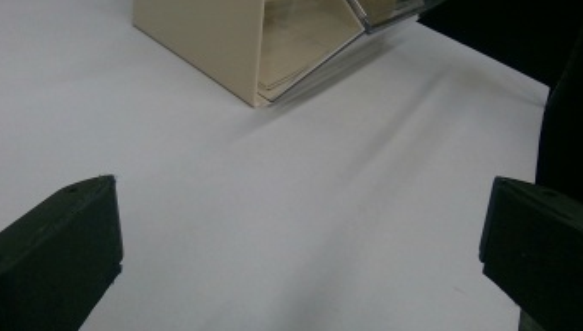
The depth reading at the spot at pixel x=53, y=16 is 25.8 centimeters.
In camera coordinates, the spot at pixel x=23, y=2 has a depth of 25.8 centimeters.
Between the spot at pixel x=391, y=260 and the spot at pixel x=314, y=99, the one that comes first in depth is the spot at pixel x=391, y=260.
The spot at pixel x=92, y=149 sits 18.4 centimeters from the camera.
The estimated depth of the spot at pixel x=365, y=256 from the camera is 19.5 centimeters.
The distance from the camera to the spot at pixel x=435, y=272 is 20.3 centimeters.
